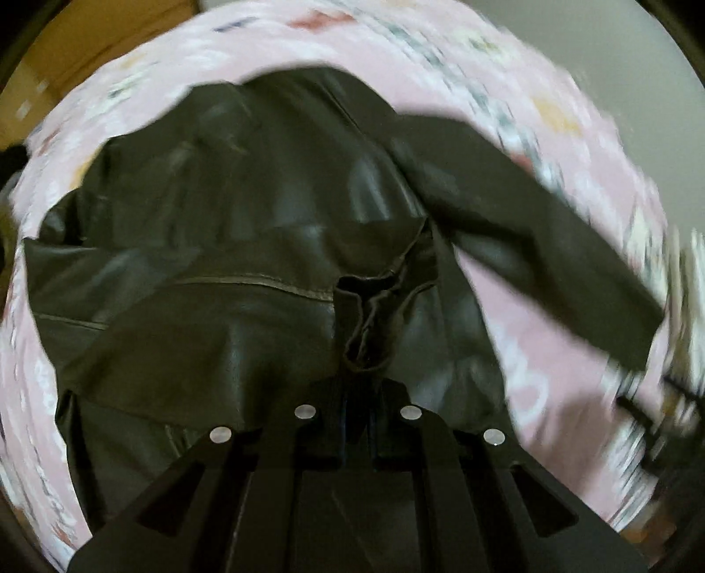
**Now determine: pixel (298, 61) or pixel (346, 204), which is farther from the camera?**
pixel (298, 61)

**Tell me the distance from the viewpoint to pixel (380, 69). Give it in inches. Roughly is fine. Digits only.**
12

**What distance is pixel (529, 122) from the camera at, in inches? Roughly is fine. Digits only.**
11

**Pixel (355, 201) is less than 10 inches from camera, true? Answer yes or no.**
yes

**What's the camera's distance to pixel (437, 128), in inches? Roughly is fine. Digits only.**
9

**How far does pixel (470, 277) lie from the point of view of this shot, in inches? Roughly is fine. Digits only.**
9

